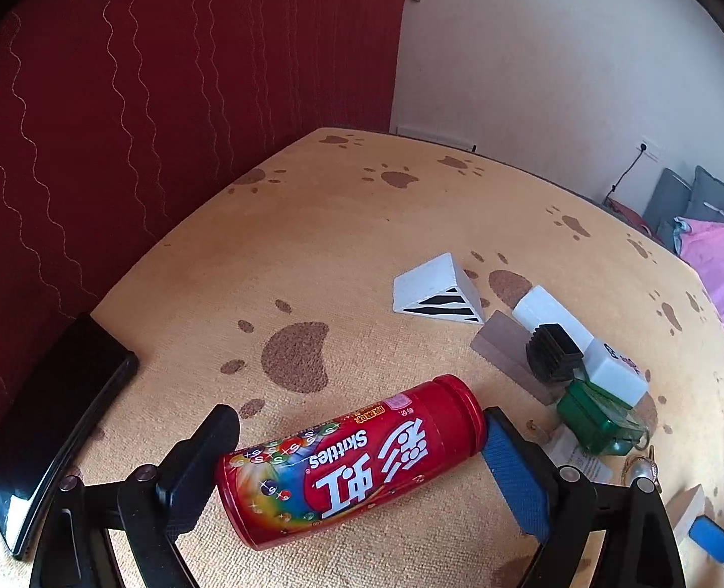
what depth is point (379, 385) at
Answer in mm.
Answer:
147 millimeters
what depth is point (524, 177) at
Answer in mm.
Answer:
383 millimeters
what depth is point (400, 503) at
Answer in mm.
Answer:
108 millimeters
